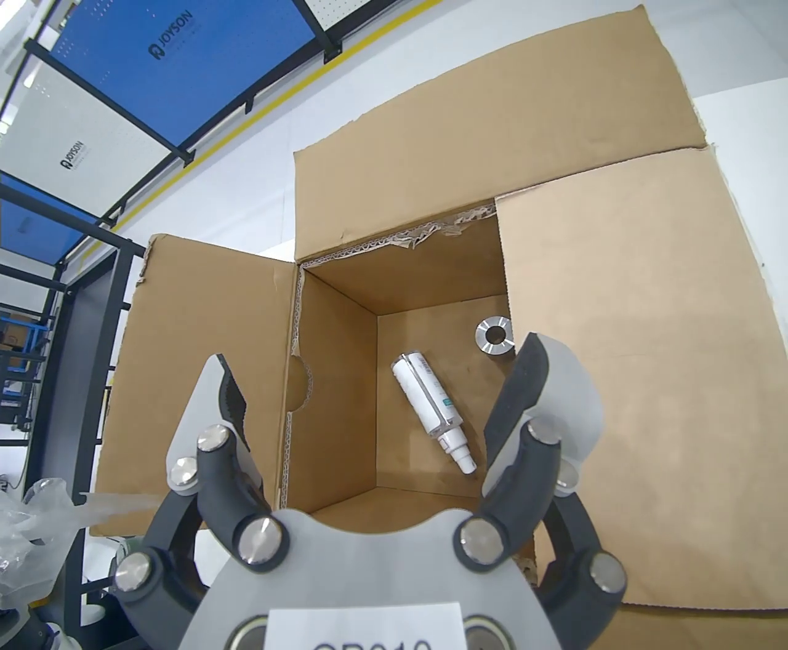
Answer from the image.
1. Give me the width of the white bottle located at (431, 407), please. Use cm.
About 3.8 centimeters.
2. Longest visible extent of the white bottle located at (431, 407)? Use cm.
It comes to about 13.7 centimeters.
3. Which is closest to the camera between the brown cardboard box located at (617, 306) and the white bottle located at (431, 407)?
That would be the brown cardboard box.
